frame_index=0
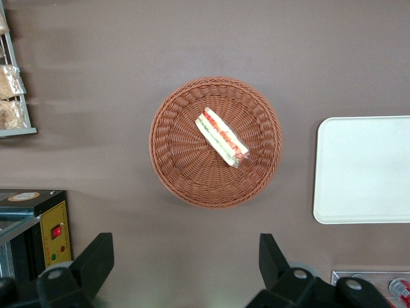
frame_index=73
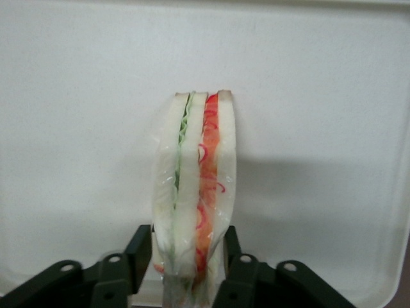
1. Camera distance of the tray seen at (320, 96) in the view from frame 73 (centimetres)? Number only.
20.2
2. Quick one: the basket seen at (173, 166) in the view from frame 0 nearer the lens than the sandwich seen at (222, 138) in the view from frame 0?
No.
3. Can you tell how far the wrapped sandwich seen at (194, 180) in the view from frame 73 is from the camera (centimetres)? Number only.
14.4
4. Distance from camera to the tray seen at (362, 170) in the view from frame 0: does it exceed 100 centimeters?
No.
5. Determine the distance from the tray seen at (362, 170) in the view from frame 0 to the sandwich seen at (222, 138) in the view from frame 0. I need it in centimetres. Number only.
37.0
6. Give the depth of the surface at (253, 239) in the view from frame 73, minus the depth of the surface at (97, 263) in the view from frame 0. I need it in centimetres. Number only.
9.8
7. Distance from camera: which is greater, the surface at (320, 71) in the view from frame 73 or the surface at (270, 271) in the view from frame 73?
surface at (320, 71) in the view from frame 73
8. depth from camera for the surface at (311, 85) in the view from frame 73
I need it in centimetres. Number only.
20.0
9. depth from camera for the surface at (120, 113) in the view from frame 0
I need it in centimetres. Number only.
59.5
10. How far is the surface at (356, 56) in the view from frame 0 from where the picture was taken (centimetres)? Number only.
55.8
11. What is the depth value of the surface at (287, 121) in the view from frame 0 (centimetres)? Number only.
58.8
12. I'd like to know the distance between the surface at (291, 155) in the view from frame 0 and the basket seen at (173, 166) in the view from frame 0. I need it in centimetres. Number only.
28.6
